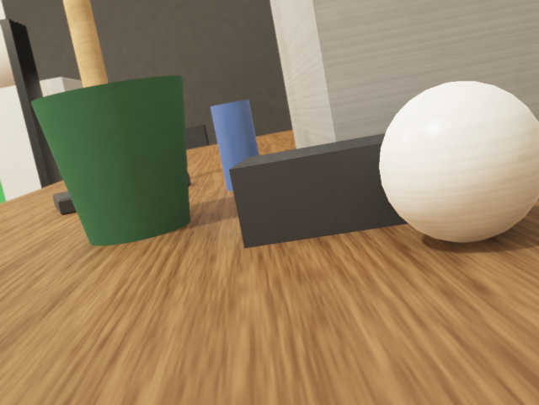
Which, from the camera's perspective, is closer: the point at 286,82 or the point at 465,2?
the point at 465,2

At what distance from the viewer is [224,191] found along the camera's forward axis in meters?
0.474

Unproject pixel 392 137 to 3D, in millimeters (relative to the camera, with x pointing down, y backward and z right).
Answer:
(-22, -198, 42)

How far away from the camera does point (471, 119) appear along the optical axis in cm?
18.0

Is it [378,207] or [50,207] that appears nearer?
[378,207]

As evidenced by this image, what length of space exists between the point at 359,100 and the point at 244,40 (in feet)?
11.309

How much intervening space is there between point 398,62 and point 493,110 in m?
0.125

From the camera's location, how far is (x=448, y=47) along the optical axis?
0.298 metres

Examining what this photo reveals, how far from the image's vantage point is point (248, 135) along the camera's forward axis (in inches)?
18.26

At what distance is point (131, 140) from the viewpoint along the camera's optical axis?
315 millimetres

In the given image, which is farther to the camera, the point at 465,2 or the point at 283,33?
the point at 283,33

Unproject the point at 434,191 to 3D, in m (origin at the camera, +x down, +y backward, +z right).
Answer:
(-0.003, -0.185, 0.053)

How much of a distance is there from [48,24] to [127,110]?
4831mm

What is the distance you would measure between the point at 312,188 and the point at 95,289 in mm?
101

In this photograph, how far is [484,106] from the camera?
183 millimetres

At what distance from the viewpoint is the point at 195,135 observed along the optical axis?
238.3 centimetres

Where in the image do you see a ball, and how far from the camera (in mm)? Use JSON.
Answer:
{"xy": [461, 161], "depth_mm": 179}

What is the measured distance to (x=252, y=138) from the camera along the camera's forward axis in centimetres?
46.7
